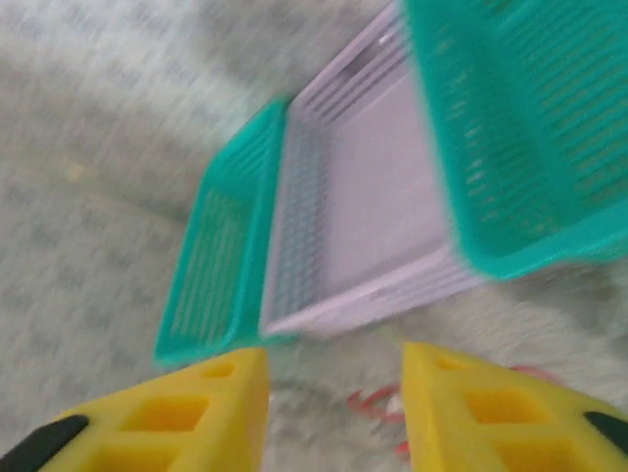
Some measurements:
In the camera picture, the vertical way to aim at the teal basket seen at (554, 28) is up.
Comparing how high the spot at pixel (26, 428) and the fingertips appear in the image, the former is lower.
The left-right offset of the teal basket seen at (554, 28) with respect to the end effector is 20 centimetres to the right.
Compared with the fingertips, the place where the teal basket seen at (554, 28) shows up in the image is higher.
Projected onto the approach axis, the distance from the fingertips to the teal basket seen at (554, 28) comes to 36 centimetres.
